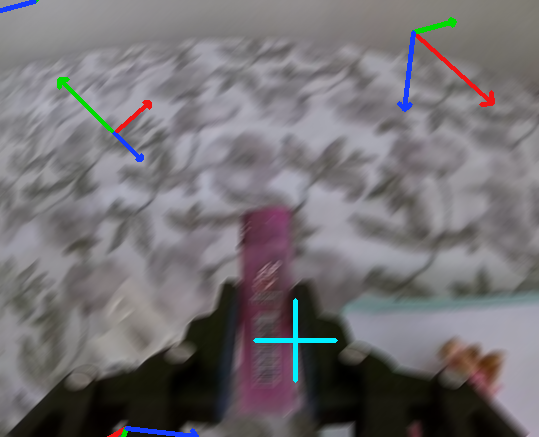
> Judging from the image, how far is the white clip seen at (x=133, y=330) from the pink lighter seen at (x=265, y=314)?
13.2 cm.
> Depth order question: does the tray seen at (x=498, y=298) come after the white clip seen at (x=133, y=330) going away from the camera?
Nope.
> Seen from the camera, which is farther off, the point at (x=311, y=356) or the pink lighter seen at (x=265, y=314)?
The pink lighter seen at (x=265, y=314).
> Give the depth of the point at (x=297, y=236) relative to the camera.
21.8 cm.
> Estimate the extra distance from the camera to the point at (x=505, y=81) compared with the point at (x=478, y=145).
4.1 cm.
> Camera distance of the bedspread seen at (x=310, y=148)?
26.7 cm.
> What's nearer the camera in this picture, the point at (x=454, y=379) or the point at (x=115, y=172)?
The point at (x=454, y=379).
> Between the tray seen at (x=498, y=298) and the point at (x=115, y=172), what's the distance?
32.2 cm.
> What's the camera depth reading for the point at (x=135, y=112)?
32.7 cm.
